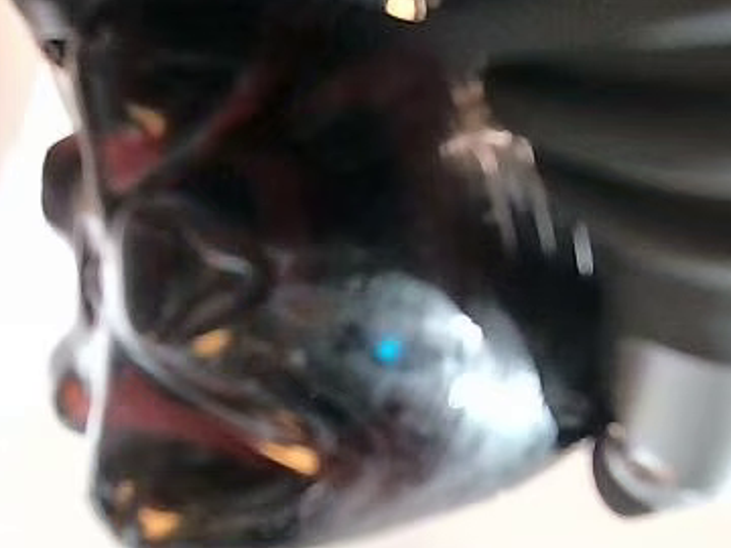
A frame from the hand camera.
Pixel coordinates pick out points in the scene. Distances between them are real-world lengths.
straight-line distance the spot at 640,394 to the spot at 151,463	0.061 m.
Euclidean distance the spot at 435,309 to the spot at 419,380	0.013 m.
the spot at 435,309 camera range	0.077 m.
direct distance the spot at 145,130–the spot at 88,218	0.016 m.
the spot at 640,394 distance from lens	0.082 m.
